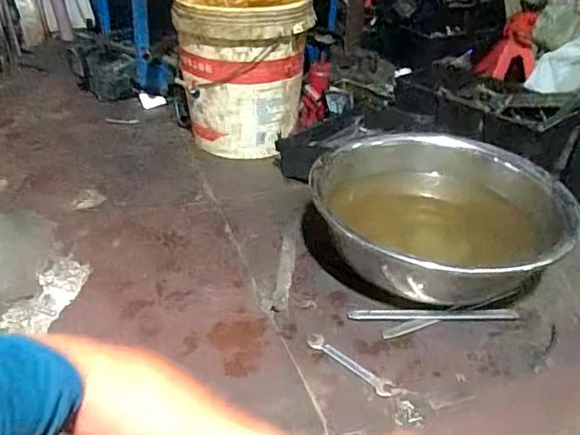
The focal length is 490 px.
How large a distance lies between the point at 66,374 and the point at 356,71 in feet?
5.037

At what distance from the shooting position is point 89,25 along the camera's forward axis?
1983mm

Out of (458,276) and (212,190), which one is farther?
(212,190)

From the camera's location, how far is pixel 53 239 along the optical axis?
34.80 inches

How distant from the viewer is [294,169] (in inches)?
44.82

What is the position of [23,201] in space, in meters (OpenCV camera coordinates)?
(-0.566, -0.033, 1.036)

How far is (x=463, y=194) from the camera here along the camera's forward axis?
99.6cm

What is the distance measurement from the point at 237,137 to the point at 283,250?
1.202 feet

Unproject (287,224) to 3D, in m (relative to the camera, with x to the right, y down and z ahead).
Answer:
(-0.005, 0.016, 0.948)

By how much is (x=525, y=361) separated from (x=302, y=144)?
653 mm

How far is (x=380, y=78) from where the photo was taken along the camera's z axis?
1.703 meters

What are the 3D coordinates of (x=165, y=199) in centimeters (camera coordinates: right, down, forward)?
(-26.5, -3.7, 104.5)

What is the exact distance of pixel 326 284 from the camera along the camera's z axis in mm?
827

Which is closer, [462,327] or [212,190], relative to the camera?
[462,327]

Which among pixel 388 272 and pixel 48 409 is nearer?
pixel 48 409

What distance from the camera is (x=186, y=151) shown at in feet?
3.865

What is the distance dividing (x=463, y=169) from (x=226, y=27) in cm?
53.8

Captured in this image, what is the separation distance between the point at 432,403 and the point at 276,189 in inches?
22.42

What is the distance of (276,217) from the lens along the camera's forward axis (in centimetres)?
96.9

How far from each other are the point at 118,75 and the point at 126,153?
1.120 ft

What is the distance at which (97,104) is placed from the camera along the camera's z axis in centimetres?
141.3

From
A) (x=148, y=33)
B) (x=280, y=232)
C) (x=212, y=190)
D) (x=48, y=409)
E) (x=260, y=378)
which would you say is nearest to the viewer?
(x=48, y=409)

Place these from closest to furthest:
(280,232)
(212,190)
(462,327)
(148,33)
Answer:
1. (462,327)
2. (280,232)
3. (212,190)
4. (148,33)
